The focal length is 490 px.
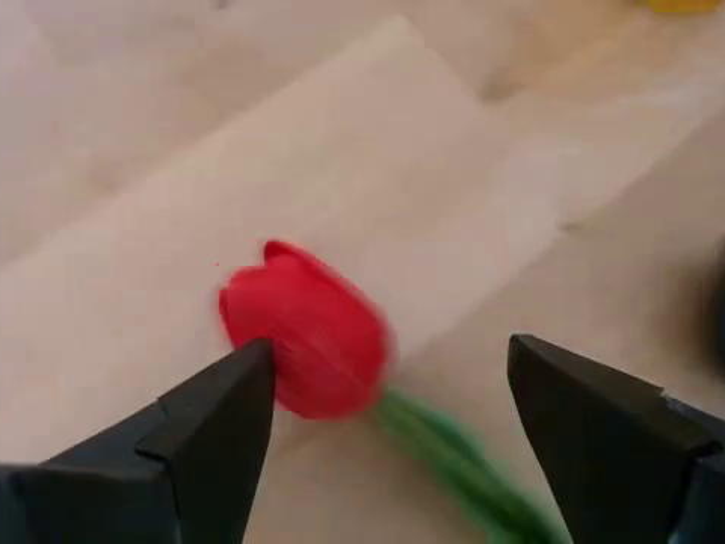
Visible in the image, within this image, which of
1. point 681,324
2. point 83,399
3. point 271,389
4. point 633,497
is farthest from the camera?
point 681,324

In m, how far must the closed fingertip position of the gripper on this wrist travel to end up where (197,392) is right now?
0.05

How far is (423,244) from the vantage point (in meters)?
0.16

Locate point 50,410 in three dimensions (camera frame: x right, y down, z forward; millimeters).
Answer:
(-88, 39, 133)

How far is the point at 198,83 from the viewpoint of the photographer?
162mm

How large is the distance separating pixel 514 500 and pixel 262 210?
0.377 ft

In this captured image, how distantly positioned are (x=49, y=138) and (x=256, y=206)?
7.0 centimetres

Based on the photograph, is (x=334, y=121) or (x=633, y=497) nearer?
(x=633, y=497)

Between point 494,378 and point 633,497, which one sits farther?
point 494,378

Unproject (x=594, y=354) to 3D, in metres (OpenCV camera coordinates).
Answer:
(0.073, 0.026, 0.155)

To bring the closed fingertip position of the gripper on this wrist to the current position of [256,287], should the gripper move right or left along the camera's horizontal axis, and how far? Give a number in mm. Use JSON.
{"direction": "left", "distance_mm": 32}

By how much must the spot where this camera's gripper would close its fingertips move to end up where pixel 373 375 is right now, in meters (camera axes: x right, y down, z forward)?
(-0.003, 0.005, 0.011)

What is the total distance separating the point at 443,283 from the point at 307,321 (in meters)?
0.06

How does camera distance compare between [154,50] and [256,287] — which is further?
[154,50]

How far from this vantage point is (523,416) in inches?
3.89

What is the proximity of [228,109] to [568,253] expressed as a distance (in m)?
0.12

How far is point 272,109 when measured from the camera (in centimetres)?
16.3

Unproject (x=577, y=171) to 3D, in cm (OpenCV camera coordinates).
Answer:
(7.4, -3.4, 17.0)

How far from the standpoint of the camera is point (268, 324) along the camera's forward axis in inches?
4.55

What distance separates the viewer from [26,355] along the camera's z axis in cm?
13.5

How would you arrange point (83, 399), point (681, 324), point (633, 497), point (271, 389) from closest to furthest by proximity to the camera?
point (633, 497), point (271, 389), point (83, 399), point (681, 324)

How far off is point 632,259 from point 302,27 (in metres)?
0.14

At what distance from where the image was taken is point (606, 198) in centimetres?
16.9

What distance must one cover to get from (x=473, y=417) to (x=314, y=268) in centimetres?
6.7

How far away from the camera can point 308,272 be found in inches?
4.90

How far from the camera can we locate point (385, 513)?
137mm

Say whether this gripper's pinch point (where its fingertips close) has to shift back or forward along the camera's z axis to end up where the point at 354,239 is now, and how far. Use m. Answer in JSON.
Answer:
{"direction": "forward", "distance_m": 0.046}
